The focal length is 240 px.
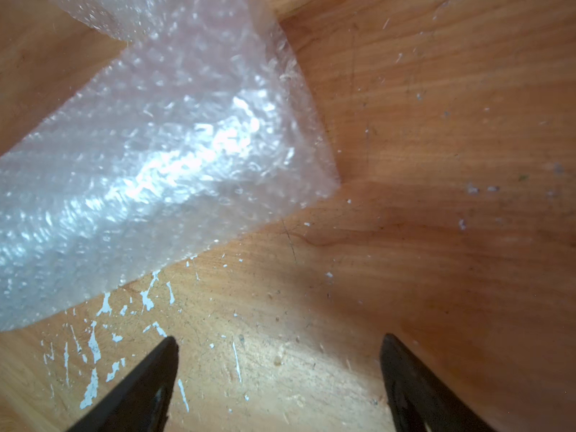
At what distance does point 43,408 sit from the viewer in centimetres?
23.1

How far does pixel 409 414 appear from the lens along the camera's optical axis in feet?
0.271

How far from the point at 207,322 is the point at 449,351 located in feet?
0.424

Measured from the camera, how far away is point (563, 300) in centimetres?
8.9

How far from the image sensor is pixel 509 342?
9.5 cm

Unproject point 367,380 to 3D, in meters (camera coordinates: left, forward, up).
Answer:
(-0.036, 0.114, -0.070)

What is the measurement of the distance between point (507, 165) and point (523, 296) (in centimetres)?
4.7

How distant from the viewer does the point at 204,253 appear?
6.32 inches

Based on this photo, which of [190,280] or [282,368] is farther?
[190,280]

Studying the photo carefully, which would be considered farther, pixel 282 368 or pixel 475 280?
pixel 282 368

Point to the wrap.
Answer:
[129,168]

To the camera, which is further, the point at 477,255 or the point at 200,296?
the point at 200,296

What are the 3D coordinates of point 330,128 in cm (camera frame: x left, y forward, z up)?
(-2.3, 13.1, 4.4)

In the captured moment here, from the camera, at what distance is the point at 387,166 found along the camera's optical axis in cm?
11.7

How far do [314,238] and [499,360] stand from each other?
85 mm

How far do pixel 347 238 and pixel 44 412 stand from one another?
33.1 cm

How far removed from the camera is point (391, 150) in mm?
117

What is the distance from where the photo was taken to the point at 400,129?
4.58 inches
